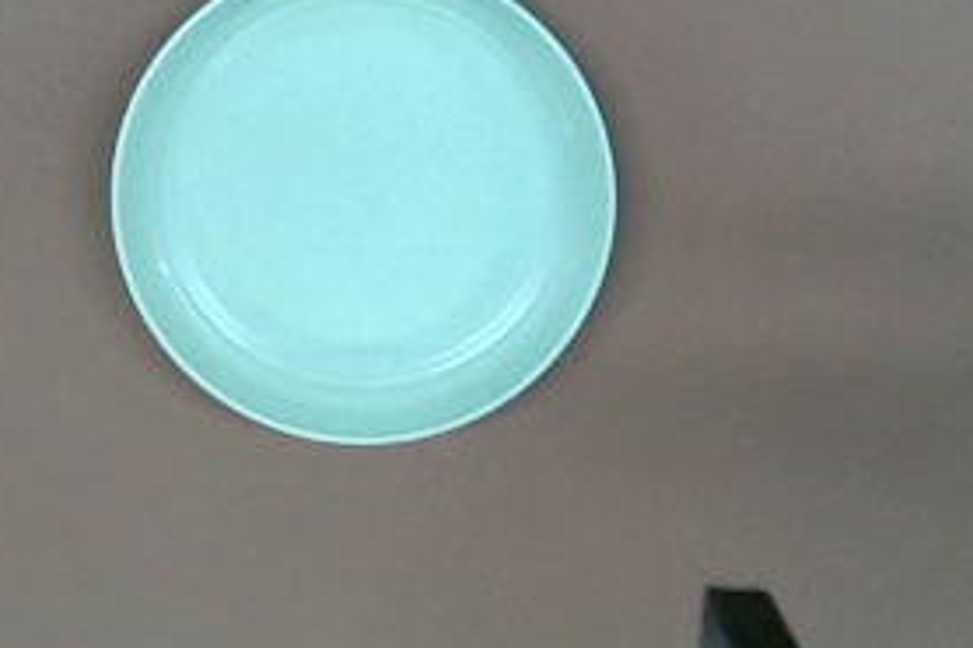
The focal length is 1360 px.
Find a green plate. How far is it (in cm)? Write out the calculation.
Location: (365, 201)
Edge pixels: (110, 199), (617, 199)
Apparent size = 617 − 110 = 507 px
Physical size ≈ 20.1 cm
Distance from the camera = focal length × physical size / apparent size = 1360 × 20.1 / 507 = 53.9 cm
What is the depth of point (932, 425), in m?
0.576
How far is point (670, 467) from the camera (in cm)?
58.0
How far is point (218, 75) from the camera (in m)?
0.543
